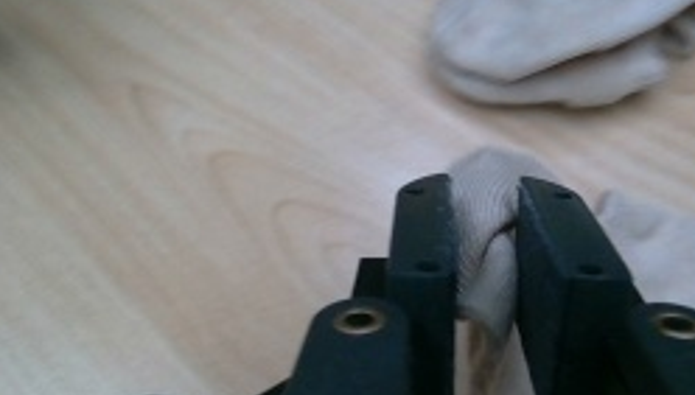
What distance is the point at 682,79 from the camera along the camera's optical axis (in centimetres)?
19.1

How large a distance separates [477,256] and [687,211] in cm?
9.9

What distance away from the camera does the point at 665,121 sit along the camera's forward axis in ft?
0.594

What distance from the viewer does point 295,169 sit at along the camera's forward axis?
0.189m

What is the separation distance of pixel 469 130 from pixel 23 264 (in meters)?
0.133

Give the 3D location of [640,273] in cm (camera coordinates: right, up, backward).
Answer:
(7.6, -2.0, -14.9)

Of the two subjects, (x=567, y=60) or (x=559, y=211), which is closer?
(x=559, y=211)

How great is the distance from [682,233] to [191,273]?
0.134 m

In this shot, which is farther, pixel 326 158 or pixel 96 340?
pixel 326 158

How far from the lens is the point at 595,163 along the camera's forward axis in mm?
176

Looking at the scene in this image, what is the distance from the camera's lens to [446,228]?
85 millimetres

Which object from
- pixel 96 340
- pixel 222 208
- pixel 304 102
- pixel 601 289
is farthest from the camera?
pixel 304 102

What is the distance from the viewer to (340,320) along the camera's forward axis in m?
0.071

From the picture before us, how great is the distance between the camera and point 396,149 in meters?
0.189

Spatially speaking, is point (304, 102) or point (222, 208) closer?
point (222, 208)

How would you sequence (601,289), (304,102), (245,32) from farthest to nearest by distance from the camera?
(245,32) > (304,102) > (601,289)

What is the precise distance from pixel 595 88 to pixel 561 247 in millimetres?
117

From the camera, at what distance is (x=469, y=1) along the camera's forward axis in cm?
19.4

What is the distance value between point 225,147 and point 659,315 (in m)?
0.154

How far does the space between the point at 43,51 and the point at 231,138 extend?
0.293ft

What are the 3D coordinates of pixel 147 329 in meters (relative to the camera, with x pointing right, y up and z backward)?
(-0.050, -0.034, -0.164)

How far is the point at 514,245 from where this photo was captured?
10.0 cm

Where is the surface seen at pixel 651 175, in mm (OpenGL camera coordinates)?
(90, 7, -170)
